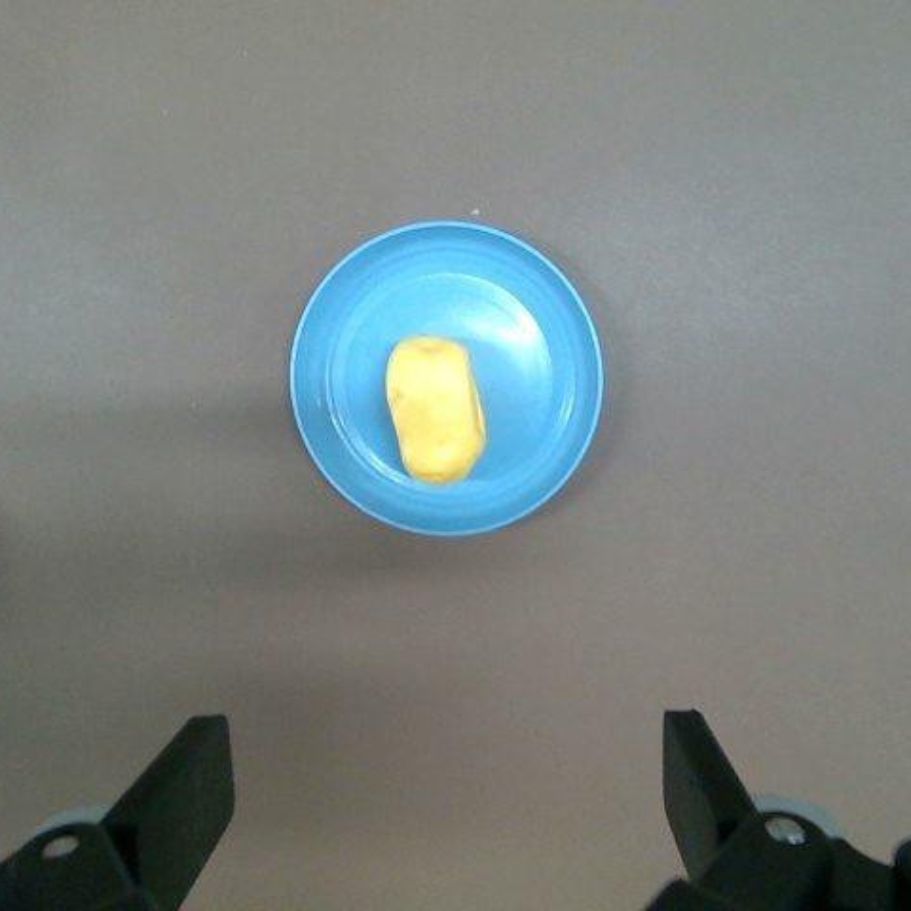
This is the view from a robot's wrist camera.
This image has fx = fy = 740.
<question>The yellow potato: left or right of the hand?</question>
<answer>Hmm, left.</answer>
<question>Would the light-blue plate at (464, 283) remain out ahead of the end effector after it moves 60 centimetres forward?</question>
<answer>No</answer>
<question>Along the approach axis only, how far from the fingertips to the yellow potato?</question>
<answer>Roughly 28.2 centimetres ahead of the tips.</answer>
<question>I'm the arm. In my wrist camera, how far is the yellow potato above or below where I'm pointing?</question>
<answer>7.5 centimetres up in the wrist view.</answer>
